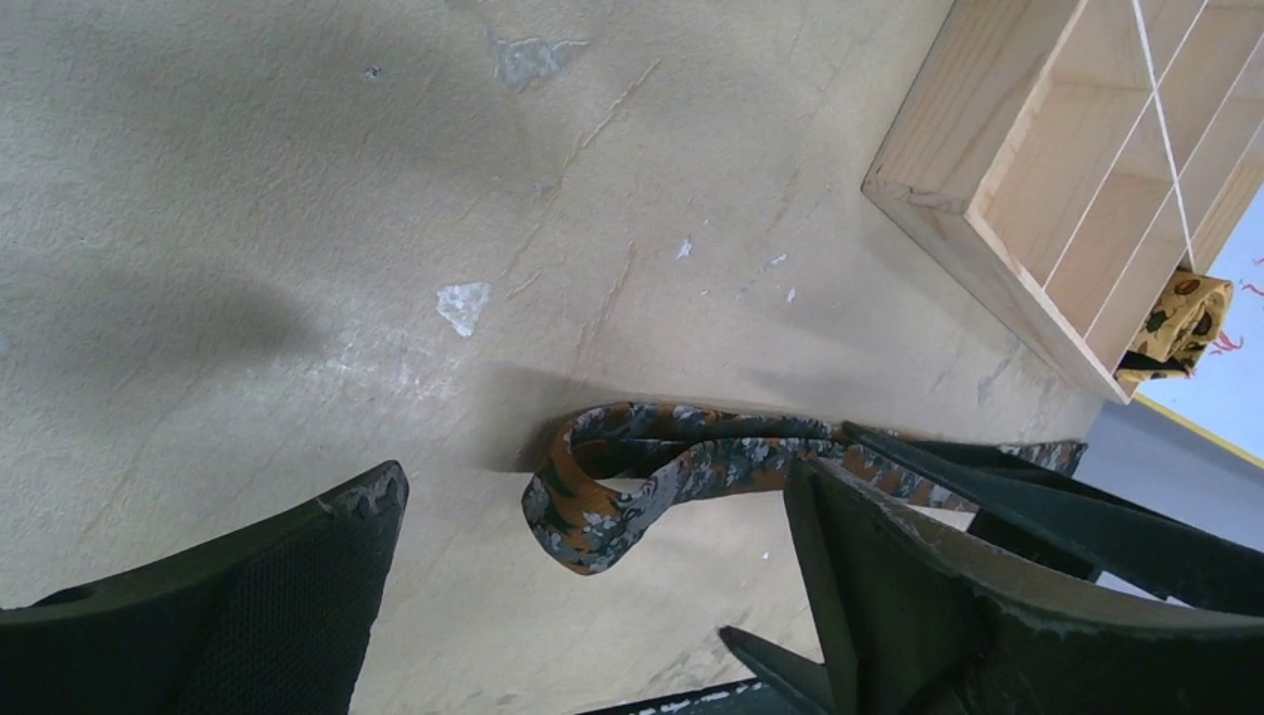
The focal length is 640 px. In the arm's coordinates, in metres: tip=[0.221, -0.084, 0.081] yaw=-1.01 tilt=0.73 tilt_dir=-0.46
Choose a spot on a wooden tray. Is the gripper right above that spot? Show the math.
Wooden tray: pixel (1067, 145)
Spot straight below the gripper: (475, 358)
Error right in the picture ≈ 0.317 m
Error up in the picture ≈ 0.042 m
Picture right, in the arm's axes = (cos(yaw), sin(yaw)) = (cos(-1.01), sin(-1.01)) = (0.532, -0.847)
Picture up, in the arm's axes = (-sin(yaw), cos(yaw)) = (0.847, 0.532)
Move = error right × picture right + error up × picture up = 0.317 × (0.532, -0.847) + 0.042 × (0.847, 0.532) = (0.204, -0.246) m
Goal = tip + move = (0.221, -0.084) + (0.204, -0.246) = (0.425, -0.330) m
Length of the move = √(0.204² + (-0.246)²) = 0.320 m
Lined up (within 0.02 m)? 0.320 ≥ 0.02, so no
